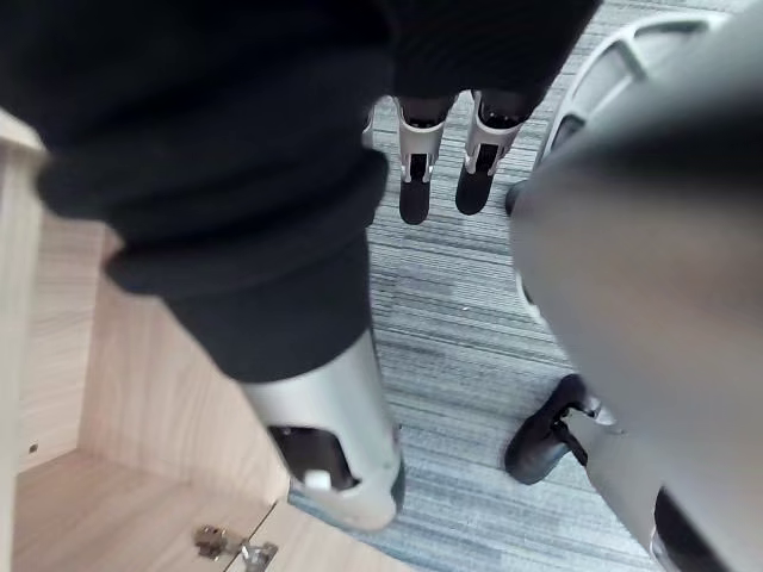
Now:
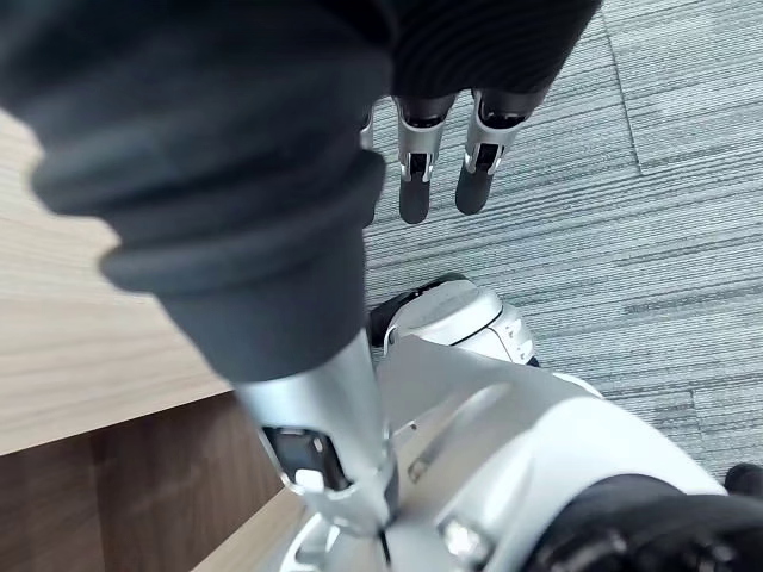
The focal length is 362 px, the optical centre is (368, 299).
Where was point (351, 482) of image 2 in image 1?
on the gripper
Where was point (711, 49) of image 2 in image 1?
out of view
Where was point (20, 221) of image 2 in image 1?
out of view
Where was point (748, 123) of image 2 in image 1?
out of view
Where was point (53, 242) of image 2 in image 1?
out of view
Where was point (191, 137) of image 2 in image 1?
on the gripper
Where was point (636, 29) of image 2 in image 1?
out of view
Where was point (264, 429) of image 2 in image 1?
on the gripper
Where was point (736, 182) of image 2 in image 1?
out of view
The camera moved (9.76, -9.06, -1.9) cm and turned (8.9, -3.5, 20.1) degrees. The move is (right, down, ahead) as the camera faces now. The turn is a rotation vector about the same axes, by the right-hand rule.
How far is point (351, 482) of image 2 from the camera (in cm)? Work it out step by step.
Same point in image 1: it moves with the camera, so can't triangulate
Depth ≈ 8.1 cm
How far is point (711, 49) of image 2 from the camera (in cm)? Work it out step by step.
Same point in image 1: out of view, so can't triangulate
Depth ≈ 50.8 cm
